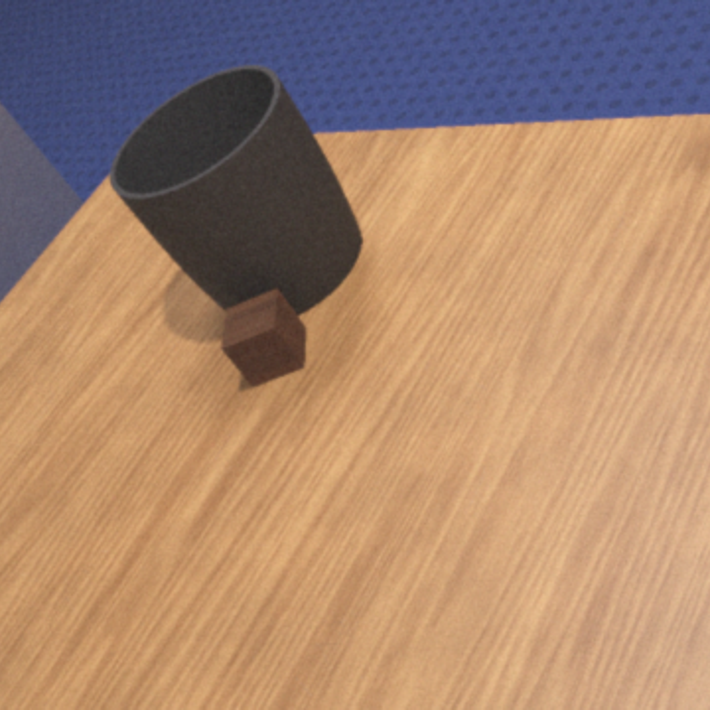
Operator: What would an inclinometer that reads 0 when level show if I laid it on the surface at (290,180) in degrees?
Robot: 88°
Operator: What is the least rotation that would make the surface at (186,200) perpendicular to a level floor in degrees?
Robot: 0°
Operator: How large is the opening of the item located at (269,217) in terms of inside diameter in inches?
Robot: 4 in
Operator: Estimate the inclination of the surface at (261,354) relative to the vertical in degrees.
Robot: 0°
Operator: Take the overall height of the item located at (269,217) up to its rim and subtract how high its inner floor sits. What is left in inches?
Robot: 4 in
